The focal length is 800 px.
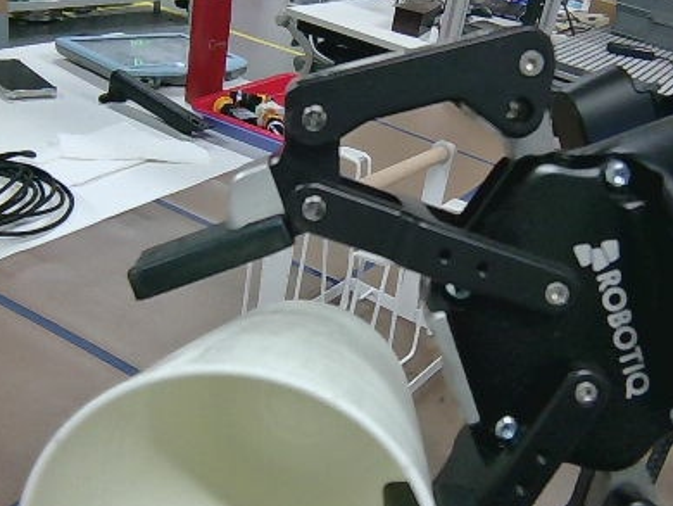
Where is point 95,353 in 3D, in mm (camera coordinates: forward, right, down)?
(639, -188, 78)

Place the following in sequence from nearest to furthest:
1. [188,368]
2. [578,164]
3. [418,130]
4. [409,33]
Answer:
[188,368] < [578,164] < [418,130] < [409,33]

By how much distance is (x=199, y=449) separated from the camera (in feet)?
0.699

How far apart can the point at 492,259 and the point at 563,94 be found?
0.282 feet

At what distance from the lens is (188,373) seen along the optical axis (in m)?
0.153

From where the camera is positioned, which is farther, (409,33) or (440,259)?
(409,33)

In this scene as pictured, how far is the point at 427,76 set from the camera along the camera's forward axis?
6.70 inches

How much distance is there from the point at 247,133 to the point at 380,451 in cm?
108.2

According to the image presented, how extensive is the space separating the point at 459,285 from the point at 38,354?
20.55 inches

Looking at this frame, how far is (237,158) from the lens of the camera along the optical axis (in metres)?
1.221

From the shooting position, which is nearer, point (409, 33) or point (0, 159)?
point (0, 159)

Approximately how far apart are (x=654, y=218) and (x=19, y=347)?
55.9cm

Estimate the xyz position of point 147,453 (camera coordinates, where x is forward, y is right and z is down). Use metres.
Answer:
(0.200, -0.046, 0.049)

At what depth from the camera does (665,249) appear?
0.569 feet

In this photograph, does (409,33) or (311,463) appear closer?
(311,463)

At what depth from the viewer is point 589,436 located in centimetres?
19.1

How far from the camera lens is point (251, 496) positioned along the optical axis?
0.217m

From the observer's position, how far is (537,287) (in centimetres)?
17.4

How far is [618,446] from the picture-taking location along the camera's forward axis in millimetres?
192

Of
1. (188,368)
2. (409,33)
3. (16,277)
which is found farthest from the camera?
(409,33)

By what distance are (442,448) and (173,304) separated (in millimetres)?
270

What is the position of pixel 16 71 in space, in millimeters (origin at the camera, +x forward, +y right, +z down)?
(1362, -533, -303)

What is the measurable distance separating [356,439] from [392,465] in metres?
0.015
